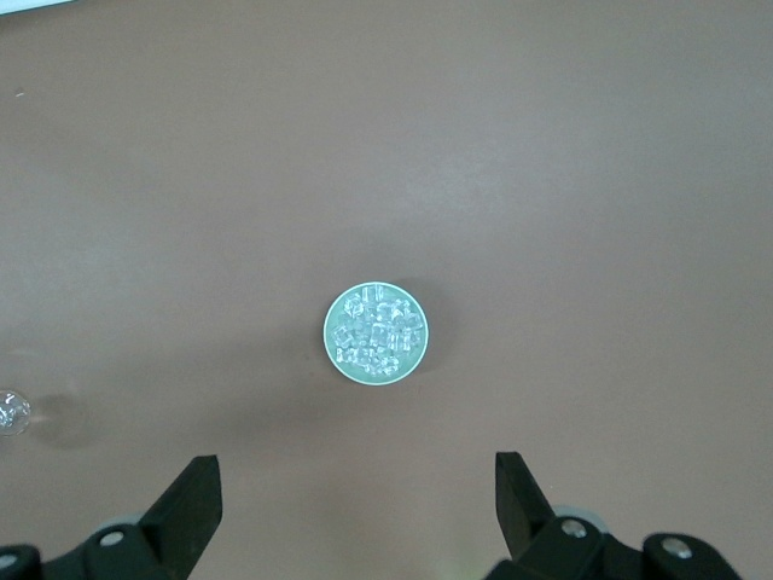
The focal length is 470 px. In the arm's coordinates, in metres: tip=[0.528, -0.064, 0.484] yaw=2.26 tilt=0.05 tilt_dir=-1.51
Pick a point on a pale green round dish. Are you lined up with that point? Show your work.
Pale green round dish: pixel (377, 329)
Where the gripper would land: (391, 308)
Gap right in the picture ≈ -0.019 m
Gap up in the picture ≈ -0.027 m
Picture right, in the arm's axes = (cos(yaw), sin(yaw)) = (cos(2.26), sin(2.26)) = (-0.636, 0.772)
Picture up, in the arm's axes = (-sin(yaw), cos(yaw)) = (-0.772, -0.636)
Move = gap right * picture right + gap up * picture up = -0.019 * (-0.636, 0.772) + (-0.027) * (-0.772, -0.636) = (0.033, 0.003) m
New position = tip + move = (0.528, -0.064) + (0.033, 0.003) = (0.561, -0.061) m
Length of the move = sqrt(0.033^2 + 0.003^2) = 0.033 m
Lined up (within 0.02 m)? 0.033 >= 0.02, so no
